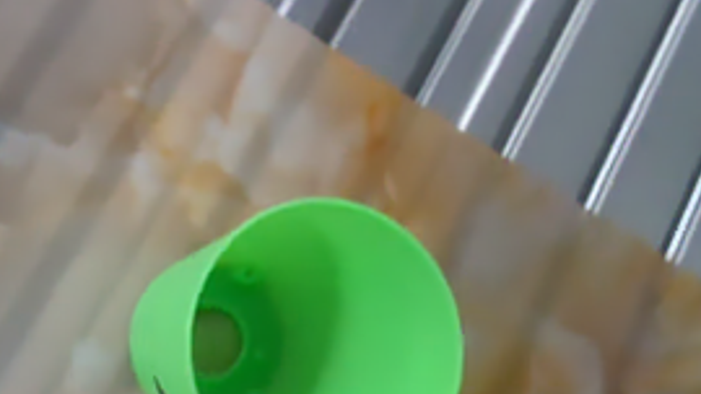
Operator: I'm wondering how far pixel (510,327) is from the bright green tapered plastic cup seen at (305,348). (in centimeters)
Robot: Around 8.7 cm, point to point.
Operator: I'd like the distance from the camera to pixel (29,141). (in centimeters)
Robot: Roughly 36.0 cm from the viewpoint.
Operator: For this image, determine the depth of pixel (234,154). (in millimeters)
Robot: About 389 mm from the camera.
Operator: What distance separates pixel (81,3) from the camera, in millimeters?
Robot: I'd say 372 mm.
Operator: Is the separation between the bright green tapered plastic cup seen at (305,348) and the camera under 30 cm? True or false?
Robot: false
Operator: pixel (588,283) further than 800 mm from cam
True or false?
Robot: false
